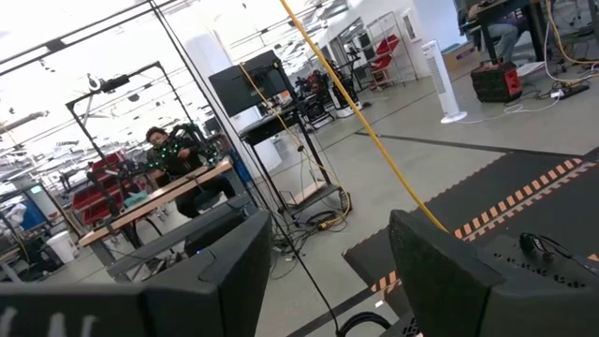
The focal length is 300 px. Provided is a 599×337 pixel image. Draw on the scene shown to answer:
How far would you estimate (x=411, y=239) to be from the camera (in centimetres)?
8.7

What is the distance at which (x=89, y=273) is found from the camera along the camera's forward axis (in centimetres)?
386.7

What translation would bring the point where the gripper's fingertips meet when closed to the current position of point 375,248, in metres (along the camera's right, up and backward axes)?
(0.461, -0.465, -1.786)

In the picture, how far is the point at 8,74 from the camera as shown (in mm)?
3273

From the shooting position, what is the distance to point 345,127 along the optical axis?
5164 mm

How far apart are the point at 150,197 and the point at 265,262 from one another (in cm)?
219.6

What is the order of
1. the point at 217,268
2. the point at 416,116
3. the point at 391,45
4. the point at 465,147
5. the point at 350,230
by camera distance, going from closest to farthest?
the point at 217,268 → the point at 350,230 → the point at 465,147 → the point at 416,116 → the point at 391,45

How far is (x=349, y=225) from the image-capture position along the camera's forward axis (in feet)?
7.612

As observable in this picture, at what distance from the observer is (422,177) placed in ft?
8.059

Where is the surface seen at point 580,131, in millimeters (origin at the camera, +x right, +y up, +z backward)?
(1864, 266, -1995)

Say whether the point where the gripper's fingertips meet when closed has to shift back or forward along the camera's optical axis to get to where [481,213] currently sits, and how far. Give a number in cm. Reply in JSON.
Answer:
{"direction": "forward", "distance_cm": 159.7}

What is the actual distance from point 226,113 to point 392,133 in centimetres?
225.8

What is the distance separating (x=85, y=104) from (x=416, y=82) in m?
5.199

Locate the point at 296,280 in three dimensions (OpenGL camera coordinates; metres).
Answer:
(-0.029, -0.715, -1.984)

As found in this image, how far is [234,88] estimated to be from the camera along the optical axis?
2456mm

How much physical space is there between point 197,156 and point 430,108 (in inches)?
126.18

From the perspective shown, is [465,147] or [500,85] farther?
[500,85]

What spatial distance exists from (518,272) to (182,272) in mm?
68

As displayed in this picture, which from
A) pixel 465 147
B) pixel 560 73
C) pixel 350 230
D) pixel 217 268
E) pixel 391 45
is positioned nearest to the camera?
pixel 217 268

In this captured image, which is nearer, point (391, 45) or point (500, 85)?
point (500, 85)

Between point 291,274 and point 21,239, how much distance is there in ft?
13.548

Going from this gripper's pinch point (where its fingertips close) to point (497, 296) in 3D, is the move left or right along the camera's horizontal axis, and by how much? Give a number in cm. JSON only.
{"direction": "right", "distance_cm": 2.5}

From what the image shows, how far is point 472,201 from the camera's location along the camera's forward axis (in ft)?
6.086

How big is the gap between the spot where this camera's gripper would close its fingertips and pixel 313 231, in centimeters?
243.1

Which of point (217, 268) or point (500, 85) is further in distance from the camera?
point (500, 85)

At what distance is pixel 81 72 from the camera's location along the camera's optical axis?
11.358 ft

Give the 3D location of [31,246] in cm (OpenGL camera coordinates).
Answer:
(-370.2, -103.3, -411.8)
